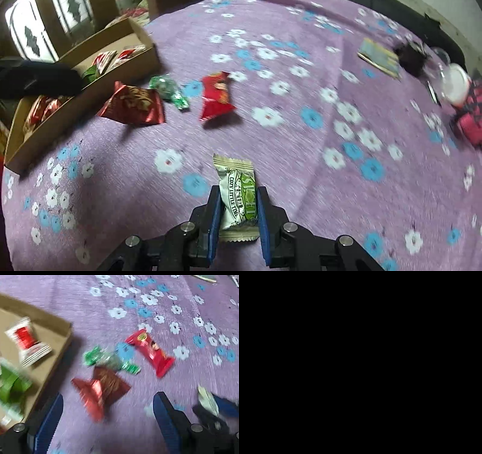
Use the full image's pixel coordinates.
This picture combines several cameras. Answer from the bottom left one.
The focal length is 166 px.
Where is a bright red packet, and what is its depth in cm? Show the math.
Location: (149, 352)
Edge pixels: (134, 333), (168, 371)
Span in the image = sqrt((168 - 134)**2 + (371 - 333)**2) = 51 px
Physical span ~ 7.0 cm
Distance = focal length * physical span / span in the image = 166 * 7.0 / 51 = 22.8 cm
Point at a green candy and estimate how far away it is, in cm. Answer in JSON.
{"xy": [109, 360], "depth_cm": 20.0}
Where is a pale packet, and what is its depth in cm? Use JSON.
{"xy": [205, 398], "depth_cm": 18.9}
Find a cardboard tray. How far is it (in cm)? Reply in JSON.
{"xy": [55, 364], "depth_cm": 17.8}
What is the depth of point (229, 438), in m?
0.063
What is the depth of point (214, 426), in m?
0.151
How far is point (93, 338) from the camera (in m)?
0.228
